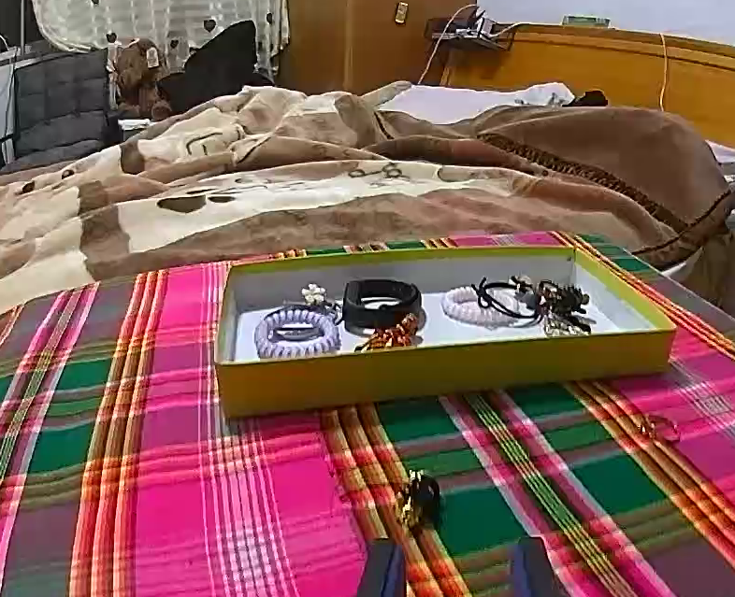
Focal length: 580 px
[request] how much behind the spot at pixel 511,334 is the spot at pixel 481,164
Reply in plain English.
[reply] It's 78.2 cm deeper.
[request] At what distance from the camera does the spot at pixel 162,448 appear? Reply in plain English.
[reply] Looks like 27.8 cm.
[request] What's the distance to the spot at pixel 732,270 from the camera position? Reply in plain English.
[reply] I'd estimate 89.9 cm.
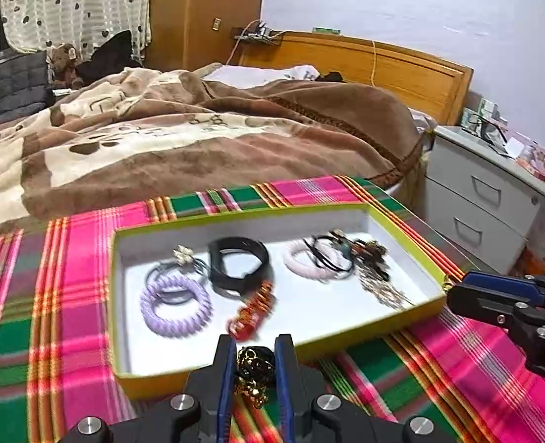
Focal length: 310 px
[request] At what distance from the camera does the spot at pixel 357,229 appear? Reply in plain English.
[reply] Looks like 35.5 cm.
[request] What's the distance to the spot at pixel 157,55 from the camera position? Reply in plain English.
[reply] I'd estimate 196.5 cm.
